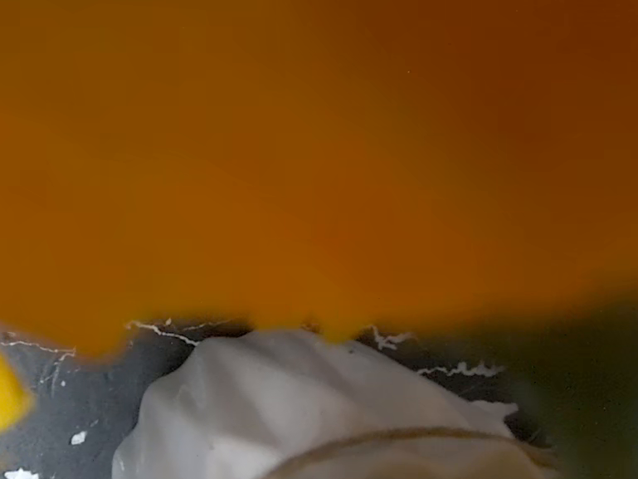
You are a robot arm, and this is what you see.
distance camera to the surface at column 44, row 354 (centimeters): 14
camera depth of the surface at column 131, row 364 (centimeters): 15
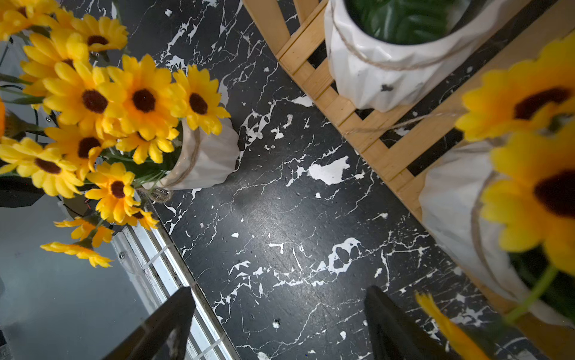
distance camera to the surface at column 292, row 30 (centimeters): 21
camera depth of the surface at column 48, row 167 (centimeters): 11
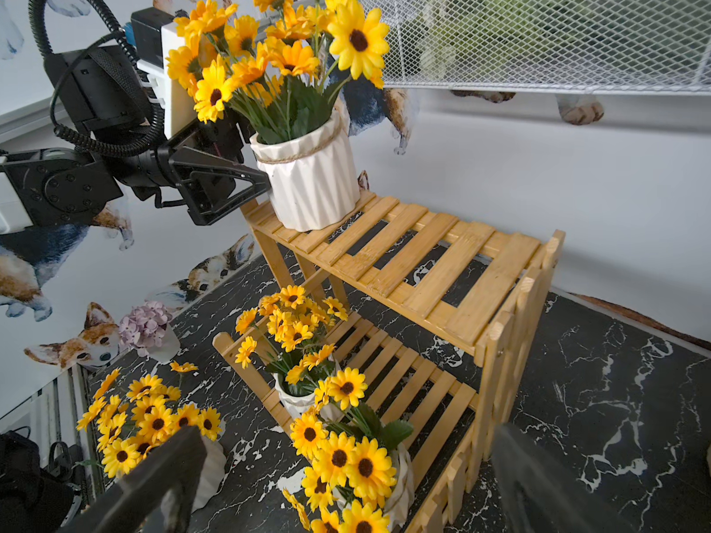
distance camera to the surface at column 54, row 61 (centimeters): 25
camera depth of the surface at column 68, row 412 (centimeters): 56
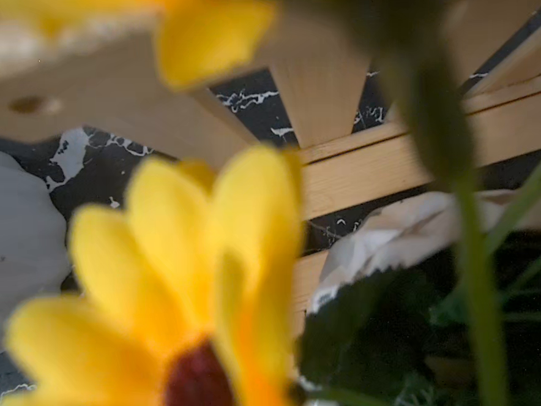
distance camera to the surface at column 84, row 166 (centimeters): 20
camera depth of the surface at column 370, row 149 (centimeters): 16
